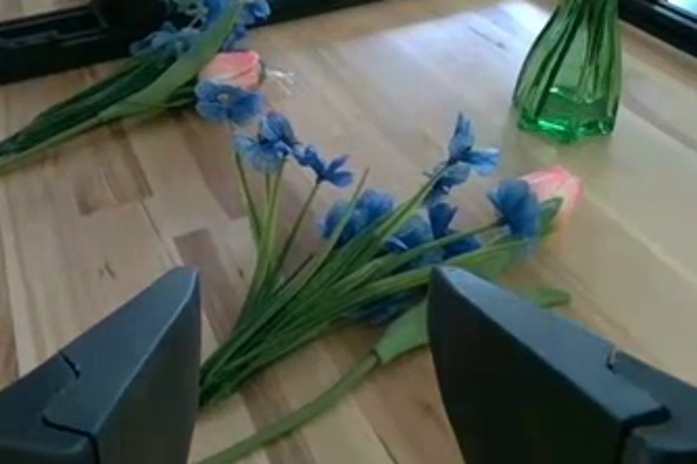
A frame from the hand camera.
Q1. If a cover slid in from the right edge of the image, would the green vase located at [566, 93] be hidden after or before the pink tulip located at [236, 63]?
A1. before

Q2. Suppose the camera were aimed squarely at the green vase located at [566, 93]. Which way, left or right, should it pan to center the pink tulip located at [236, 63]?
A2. left

